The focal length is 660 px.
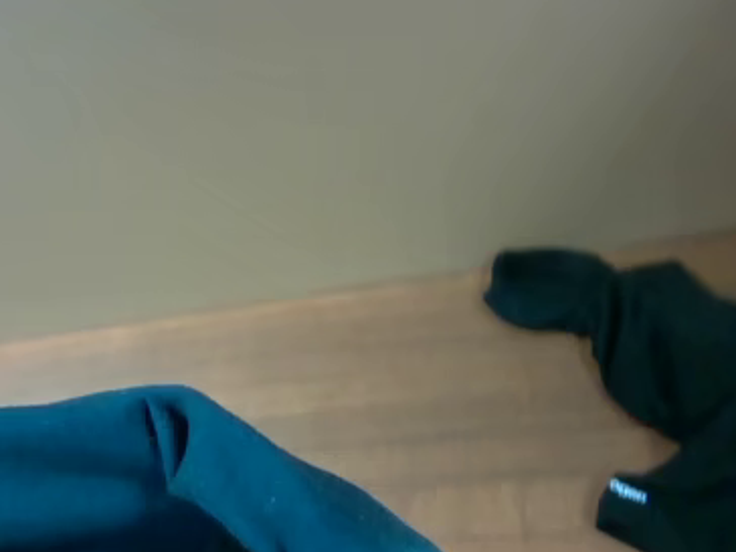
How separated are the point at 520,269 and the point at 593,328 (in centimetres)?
10.7

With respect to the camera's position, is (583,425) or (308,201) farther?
(308,201)

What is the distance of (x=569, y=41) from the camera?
0.62 m

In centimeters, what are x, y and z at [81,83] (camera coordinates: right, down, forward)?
(-27.7, -18.6, 60.8)

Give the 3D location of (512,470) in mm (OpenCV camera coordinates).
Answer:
(130, 177, 613)

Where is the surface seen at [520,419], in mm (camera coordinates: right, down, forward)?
(145, 139, 652)

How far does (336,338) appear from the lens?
2.524 ft

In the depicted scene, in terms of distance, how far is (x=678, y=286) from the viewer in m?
0.70

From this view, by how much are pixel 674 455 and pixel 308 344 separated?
385mm

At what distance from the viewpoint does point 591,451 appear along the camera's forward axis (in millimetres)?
615

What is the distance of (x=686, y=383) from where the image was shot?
0.60 meters

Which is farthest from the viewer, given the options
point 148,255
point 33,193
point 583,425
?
point 148,255

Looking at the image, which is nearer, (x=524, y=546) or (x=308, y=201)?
(x=524, y=546)

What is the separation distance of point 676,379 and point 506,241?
0.811 feet

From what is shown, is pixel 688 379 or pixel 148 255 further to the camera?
pixel 148 255

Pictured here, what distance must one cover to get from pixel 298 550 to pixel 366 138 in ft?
2.06

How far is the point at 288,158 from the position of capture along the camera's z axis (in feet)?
2.25

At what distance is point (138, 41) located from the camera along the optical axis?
1.912ft

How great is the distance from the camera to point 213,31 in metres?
0.58

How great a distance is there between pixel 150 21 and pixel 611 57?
0.43 meters

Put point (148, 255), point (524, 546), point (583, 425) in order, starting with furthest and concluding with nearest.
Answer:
point (148, 255) > point (583, 425) > point (524, 546)

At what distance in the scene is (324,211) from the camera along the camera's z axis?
0.74 metres

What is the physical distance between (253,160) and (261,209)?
0.06 m
